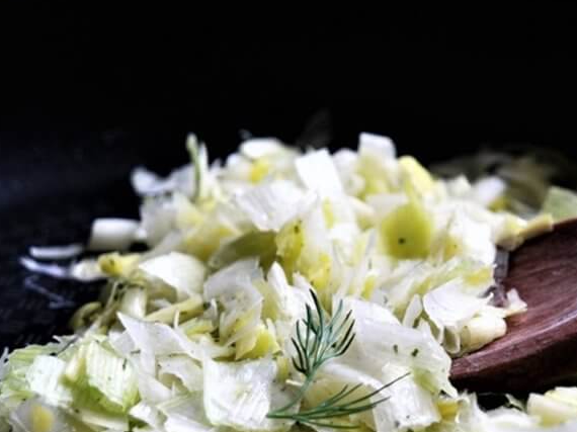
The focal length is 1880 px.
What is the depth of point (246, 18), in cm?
49.2
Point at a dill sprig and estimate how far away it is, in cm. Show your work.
Position in the image: (314, 356)
Edge pixels: (312, 290), (330, 426)
Apparent size = √((330 − 312)² + (426 − 290)²) = 137 px
Real size ≈ 2.7 cm
Depth = focal length × real size ÷ apparent size = 1880 × 2.7 ÷ 137 = 37.1 cm
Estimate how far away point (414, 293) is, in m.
0.39
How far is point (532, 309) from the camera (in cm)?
39.2
